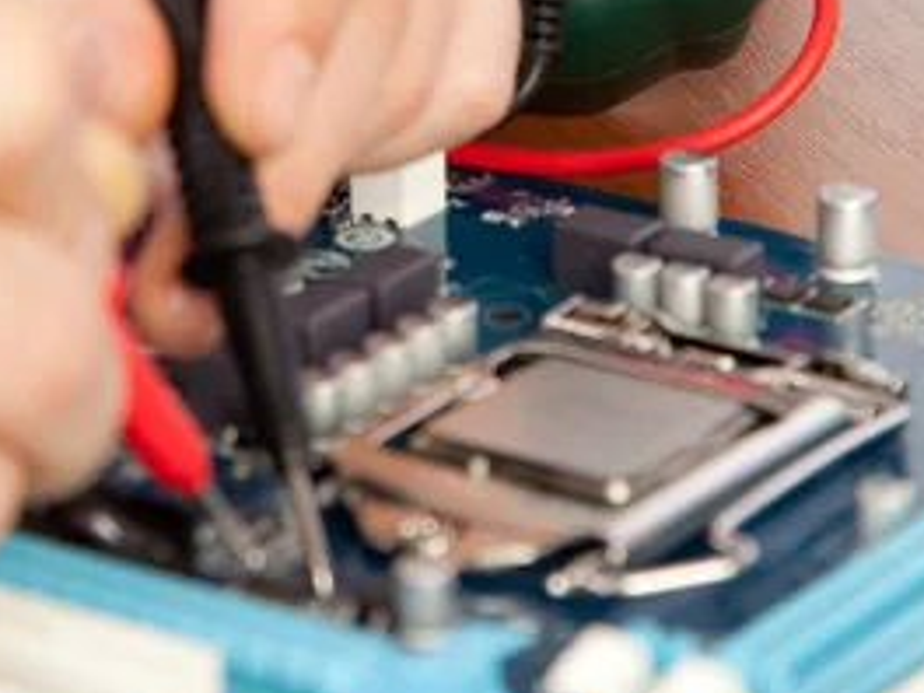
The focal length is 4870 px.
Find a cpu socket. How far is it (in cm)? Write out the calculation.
Location: (603, 446)
Edges: (344, 481), (904, 404)
Span in pixels = sqrt((904 - 344)^2 + (481 - 404)^2) = 565 px
Actual span: about 7.2 cm
Distance from the camera = focal length * actual span / span in pixels = 4870 * 7.2 / 565 = 62.1 cm
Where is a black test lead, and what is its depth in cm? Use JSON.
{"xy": [180, 1], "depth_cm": 63.3}
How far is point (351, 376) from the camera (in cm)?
63.2
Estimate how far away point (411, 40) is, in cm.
67.5
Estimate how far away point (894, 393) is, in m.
0.639
